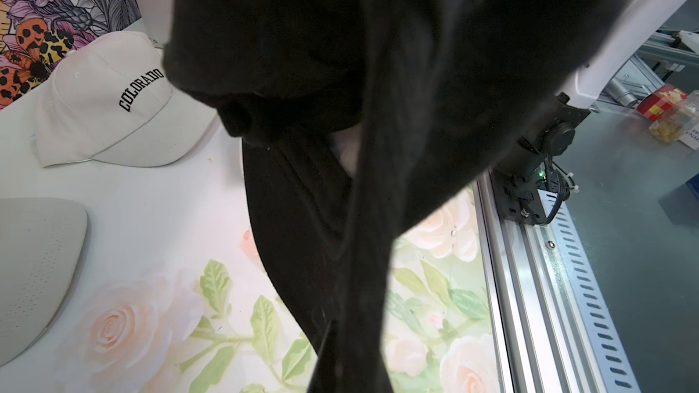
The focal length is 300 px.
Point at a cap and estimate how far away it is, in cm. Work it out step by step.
Pixel: (114, 114)
Edges: (125, 31), (125, 164)
Span in the image = 164 - 31 = 133 px
True span ≈ 19.1 cm
Distance from the camera = focal length · true span / span in the image = 300 · 19.1 / 133 = 43.1 cm
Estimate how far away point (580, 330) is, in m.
0.346
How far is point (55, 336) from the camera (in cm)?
27.2
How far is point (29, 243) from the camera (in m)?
0.308
